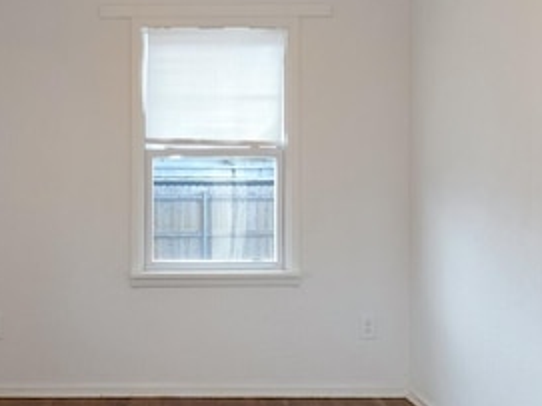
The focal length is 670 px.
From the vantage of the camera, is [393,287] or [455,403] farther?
[393,287]

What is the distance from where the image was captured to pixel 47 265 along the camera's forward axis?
3.65 m

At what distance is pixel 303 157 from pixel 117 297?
1.33m

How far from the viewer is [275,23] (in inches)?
151

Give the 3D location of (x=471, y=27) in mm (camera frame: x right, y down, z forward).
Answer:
(867, -787, 3178)

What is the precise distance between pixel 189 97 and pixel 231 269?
3.36 feet

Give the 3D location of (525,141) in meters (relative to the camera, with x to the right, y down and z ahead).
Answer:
(0.93, -0.24, 2.73)

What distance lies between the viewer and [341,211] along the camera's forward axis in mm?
3940

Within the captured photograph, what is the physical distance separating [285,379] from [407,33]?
2.08 metres

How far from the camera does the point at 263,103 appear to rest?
391cm

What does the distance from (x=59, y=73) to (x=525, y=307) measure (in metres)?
2.58

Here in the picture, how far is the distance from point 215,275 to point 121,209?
0.65m

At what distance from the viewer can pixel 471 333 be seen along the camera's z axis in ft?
10.6

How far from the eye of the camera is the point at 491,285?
303 centimetres

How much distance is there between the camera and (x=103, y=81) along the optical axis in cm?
368

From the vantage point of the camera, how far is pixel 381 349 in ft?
13.1

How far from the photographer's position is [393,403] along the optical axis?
3873 millimetres

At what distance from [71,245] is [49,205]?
26 centimetres

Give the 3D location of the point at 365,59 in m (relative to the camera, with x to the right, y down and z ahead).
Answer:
(0.51, -0.82, 3.94)
